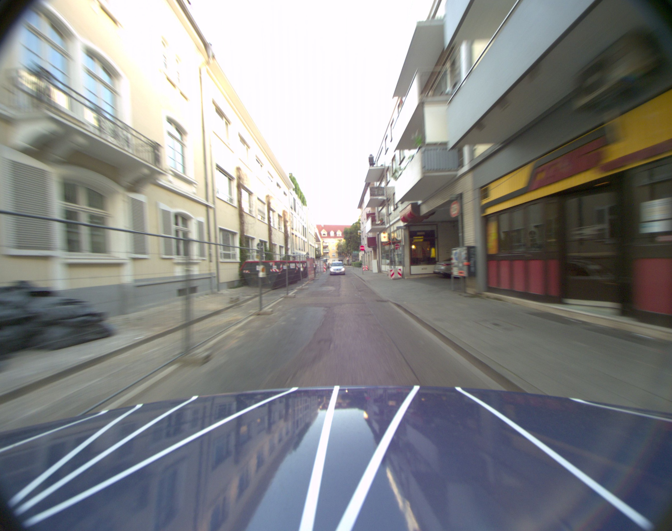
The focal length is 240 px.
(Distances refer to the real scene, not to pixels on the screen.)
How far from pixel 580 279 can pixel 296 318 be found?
23.8 ft

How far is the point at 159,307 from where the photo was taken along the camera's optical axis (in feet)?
29.7

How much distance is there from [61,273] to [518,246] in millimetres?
12913

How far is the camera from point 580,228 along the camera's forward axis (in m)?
5.50

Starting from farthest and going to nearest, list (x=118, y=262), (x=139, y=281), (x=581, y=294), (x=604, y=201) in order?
1. (x=139, y=281)
2. (x=118, y=262)
3. (x=581, y=294)
4. (x=604, y=201)

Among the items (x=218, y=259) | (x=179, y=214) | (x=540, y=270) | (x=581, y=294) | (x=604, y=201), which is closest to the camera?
(x=604, y=201)

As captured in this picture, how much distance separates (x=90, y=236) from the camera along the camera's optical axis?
24.3ft

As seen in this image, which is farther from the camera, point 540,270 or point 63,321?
point 540,270

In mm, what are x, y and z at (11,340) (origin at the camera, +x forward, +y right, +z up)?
(4369, -6034, -1346)

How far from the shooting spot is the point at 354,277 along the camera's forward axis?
921 inches

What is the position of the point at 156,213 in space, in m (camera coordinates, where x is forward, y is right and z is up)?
(9.09, -6.97, 2.10)

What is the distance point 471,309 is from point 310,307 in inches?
208

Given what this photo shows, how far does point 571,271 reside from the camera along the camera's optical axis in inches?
217

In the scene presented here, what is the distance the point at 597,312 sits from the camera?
4.95 meters

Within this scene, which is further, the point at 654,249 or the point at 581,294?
the point at 581,294

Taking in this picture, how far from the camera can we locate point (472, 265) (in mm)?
8005

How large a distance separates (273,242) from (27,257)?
68.0 feet

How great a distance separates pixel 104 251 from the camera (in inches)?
290

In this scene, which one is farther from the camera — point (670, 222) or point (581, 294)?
point (581, 294)

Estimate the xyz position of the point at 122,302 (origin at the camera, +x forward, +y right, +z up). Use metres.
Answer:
(7.51, -6.82, -1.11)

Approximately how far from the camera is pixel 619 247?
13.5ft

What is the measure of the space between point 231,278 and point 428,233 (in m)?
14.0

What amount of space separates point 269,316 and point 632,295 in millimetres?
7717
